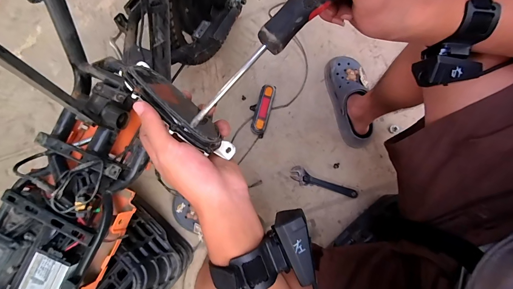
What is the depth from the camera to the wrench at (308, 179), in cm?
73.3
